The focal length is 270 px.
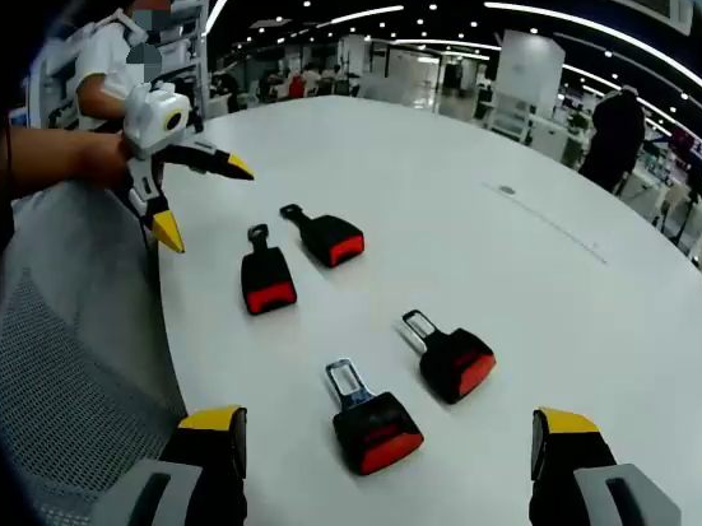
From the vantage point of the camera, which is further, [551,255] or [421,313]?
[551,255]

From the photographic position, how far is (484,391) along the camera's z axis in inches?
7.42

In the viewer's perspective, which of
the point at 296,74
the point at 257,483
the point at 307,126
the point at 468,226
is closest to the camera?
the point at 257,483

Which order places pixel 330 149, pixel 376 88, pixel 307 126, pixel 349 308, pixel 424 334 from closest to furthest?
pixel 424 334 < pixel 349 308 < pixel 330 149 < pixel 307 126 < pixel 376 88

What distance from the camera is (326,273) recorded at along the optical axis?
0.983 ft

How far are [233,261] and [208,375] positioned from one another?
0.153m

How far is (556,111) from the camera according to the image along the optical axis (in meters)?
3.059

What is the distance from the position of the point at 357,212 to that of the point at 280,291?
195mm

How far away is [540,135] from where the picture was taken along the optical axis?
7.558ft

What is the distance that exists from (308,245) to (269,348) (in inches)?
5.35

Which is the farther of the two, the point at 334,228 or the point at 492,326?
the point at 334,228

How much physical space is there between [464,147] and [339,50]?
5455mm

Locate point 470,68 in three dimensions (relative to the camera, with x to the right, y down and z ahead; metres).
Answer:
(2.215, -3.937, 3.944)

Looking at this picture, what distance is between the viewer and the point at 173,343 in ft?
0.741

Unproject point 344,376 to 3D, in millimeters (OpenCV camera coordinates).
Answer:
(-6, 92, 207)

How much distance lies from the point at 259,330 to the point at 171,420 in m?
0.129

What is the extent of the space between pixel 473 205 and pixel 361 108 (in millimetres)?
1000

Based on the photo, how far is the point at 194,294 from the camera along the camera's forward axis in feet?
0.904

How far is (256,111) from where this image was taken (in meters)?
1.287

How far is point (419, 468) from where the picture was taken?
147mm

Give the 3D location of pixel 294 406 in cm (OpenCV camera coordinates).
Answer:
(-4.6, 11.1, 18.7)

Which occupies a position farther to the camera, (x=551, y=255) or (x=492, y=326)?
(x=551, y=255)

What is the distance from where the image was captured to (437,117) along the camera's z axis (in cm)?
110.3
